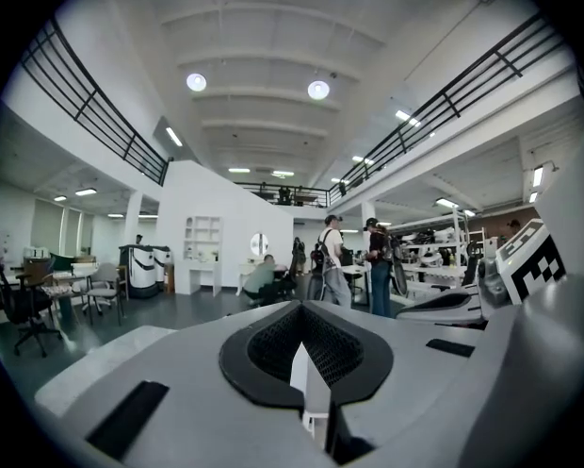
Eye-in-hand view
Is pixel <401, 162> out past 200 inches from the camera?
Nope
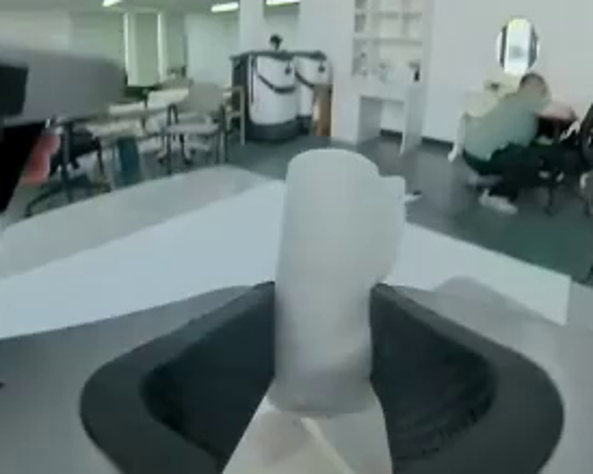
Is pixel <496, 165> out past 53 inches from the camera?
Yep
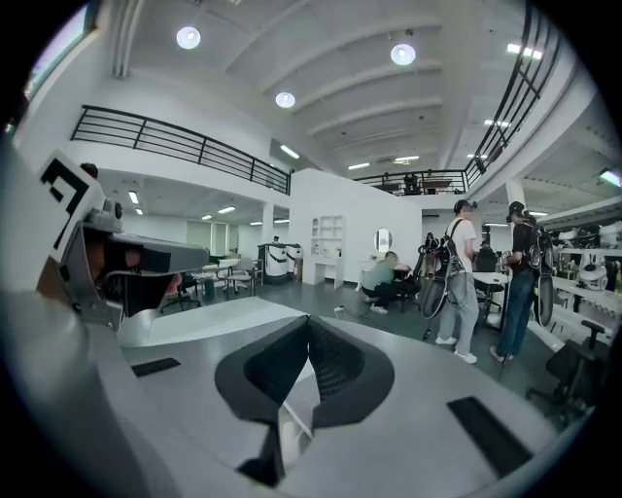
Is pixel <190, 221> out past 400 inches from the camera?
Nope
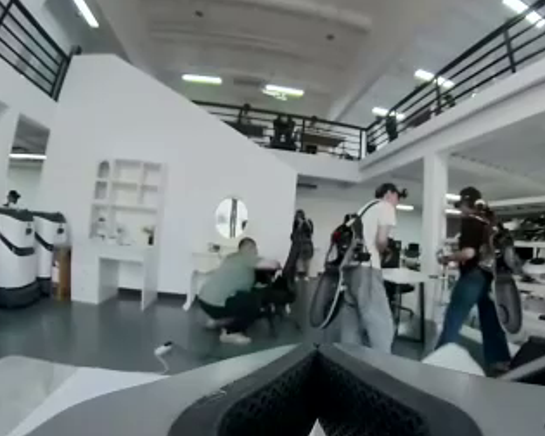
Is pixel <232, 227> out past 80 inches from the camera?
Yep
